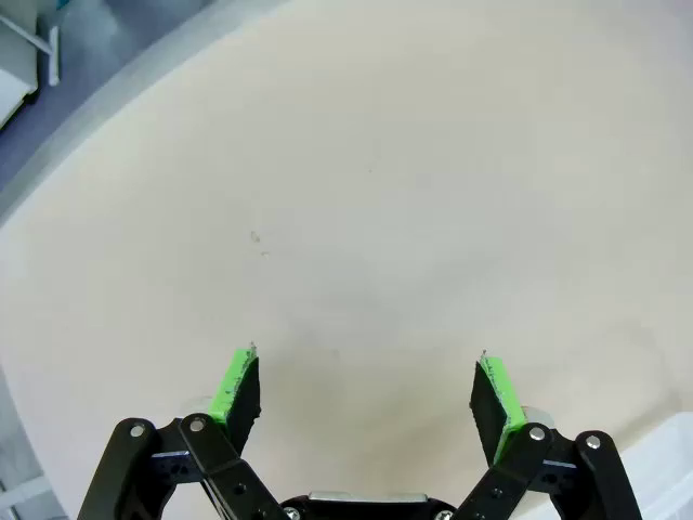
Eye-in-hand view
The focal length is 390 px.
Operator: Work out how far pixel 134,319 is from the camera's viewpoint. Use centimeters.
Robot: about 26.6 centimeters
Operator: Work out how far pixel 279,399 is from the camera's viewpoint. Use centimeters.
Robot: about 24.3 centimeters
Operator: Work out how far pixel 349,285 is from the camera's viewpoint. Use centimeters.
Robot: about 24.5 centimeters
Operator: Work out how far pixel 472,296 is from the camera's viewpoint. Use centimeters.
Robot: about 23.2 centimeters
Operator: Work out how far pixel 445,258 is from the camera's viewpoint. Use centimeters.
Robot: about 23.7 centimeters
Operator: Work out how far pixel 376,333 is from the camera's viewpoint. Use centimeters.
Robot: about 23.9 centimeters
